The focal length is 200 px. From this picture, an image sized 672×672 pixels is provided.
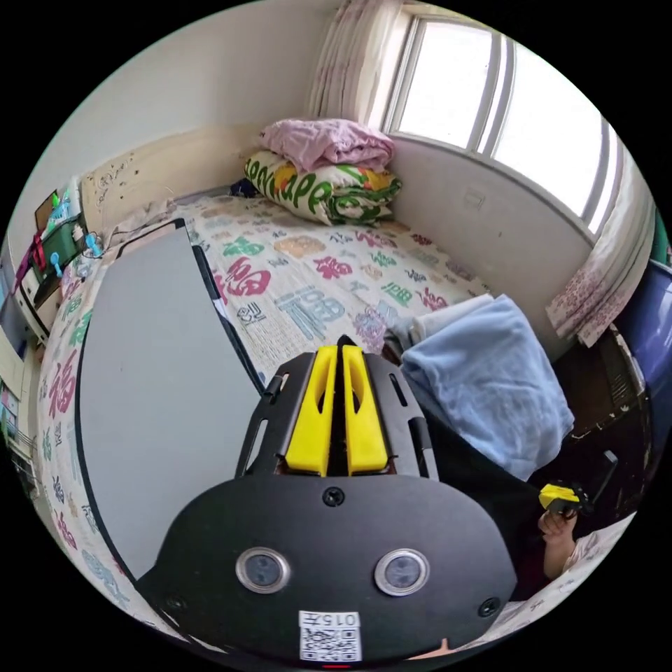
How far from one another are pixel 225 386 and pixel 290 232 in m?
0.97

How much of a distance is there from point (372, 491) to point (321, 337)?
0.56 meters

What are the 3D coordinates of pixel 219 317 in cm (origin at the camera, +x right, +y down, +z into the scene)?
(-37.7, -8.0, 55.7)

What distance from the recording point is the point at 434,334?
440 mm

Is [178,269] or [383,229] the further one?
[383,229]

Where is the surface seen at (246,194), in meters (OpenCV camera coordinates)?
(-0.890, -1.432, 1.457)

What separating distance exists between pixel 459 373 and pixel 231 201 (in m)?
2.10

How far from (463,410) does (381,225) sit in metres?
1.45

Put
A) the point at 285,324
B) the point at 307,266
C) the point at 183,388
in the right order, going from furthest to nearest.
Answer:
the point at 307,266 > the point at 285,324 > the point at 183,388

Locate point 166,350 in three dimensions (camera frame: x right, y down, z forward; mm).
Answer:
(-510, 23, 454)

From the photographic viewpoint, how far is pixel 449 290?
96.0cm

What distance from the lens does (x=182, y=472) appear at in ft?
0.95

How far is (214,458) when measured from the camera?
332 mm

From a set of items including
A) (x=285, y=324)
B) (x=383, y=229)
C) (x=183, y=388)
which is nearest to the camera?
(x=183, y=388)

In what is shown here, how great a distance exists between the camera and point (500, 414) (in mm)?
354

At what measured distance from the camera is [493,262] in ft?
3.38

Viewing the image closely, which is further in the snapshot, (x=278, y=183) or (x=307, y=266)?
(x=278, y=183)

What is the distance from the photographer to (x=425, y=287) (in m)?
0.92

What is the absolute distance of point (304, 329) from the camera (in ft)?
1.99

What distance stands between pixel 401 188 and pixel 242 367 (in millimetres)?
1710

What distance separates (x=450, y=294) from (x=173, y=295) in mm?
1276

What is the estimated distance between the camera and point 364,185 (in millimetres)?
1089

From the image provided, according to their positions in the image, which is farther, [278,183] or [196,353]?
[278,183]
